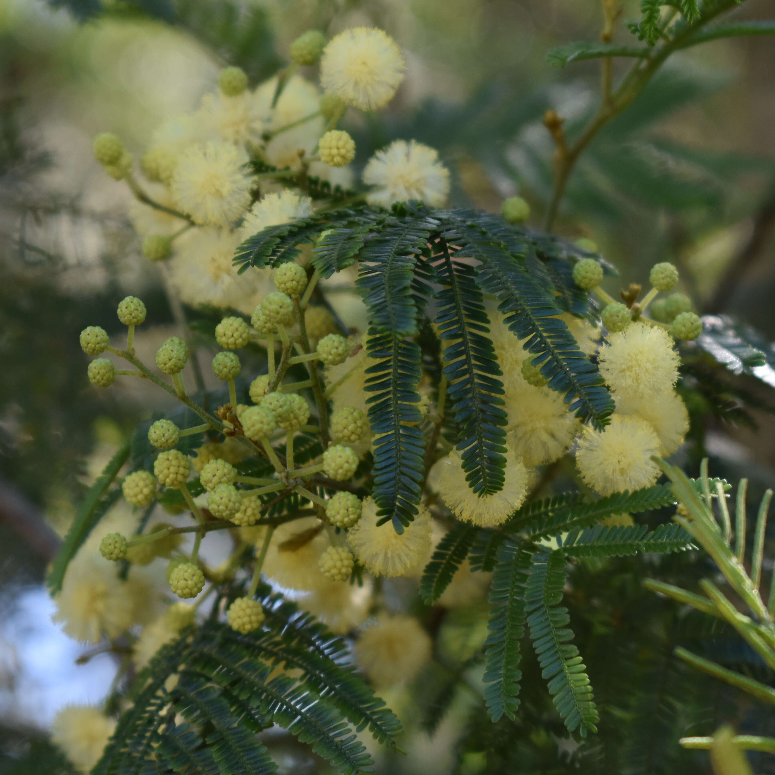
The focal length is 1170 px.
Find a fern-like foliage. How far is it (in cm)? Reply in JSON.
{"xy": [448, 298], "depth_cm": 15.8}
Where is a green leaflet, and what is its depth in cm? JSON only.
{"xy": [470, 375], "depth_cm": 15.2}
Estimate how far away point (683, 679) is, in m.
0.192
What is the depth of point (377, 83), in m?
0.178
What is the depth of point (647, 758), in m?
0.188
